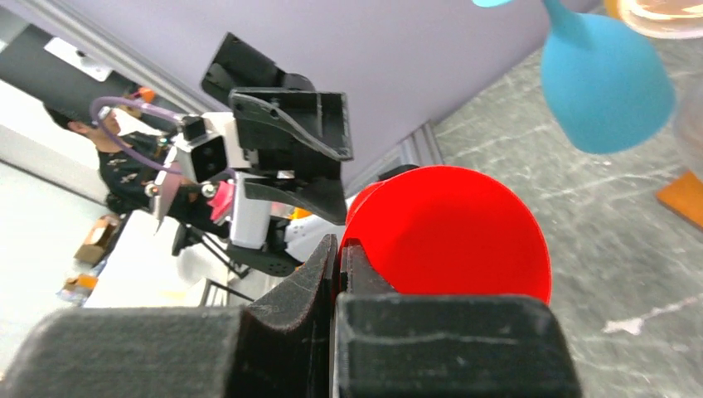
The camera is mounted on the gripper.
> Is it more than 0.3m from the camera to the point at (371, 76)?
Yes
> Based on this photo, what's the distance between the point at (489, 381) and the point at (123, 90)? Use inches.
41in
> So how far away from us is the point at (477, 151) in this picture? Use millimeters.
658mm
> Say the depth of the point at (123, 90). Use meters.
0.86m
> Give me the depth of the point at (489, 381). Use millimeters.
30mm
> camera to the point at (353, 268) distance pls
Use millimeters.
101mm
